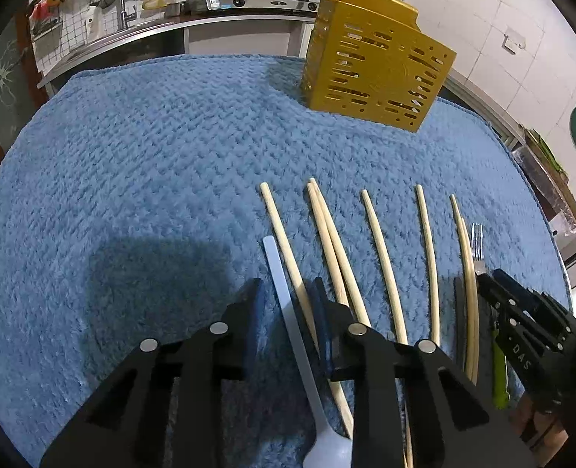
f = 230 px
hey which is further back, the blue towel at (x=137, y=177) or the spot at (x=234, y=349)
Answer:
When the blue towel at (x=137, y=177) and the spot at (x=234, y=349) are compared by camera distance, the farther is the blue towel at (x=137, y=177).
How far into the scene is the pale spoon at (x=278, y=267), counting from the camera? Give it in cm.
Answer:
The pale spoon at (x=278, y=267) has a depth from the camera of 13.1 cm.
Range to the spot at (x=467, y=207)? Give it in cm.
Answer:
The spot at (x=467, y=207) has a depth from the camera of 19.7 cm.
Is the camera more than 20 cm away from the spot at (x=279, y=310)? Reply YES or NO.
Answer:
NO.
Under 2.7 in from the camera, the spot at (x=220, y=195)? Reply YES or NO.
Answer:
NO.
